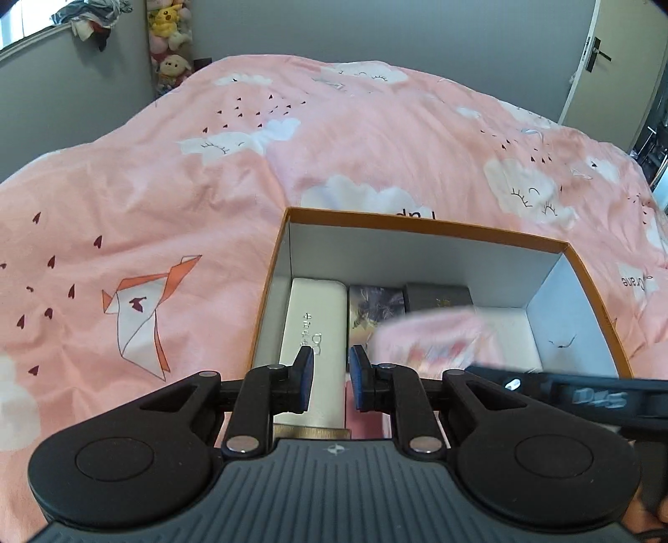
How far away from the viewer does the orange-rimmed box at [421, 223] sit (centimetres)? Answer in JSON.
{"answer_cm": 26.3}

From the camera's point of view, which is nearer: the picture box at [375, 309] or the spot at pixel [201, 320]? Answer in JSON.
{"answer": "spot at pixel [201, 320]"}

Determine the additional camera distance of the spot at pixel [188, 148] over the spot at pixel [69, 308]. Give it in centimetres. Answer in JSON.
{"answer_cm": 20.8}

Distance from camera: which is greater, the spot at pixel [535, 301] or the pink duvet at [342, 138]? Answer in JSON.
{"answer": "pink duvet at [342, 138]"}

What's the camera's distance to the spot at pixel [161, 322] (centimetres)? Answer in JSON.
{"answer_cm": 25.5}

Let me know the depth of the spot at pixel [325, 378]. Give it in centimetres. Answer in JSON.
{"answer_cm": 25.1}

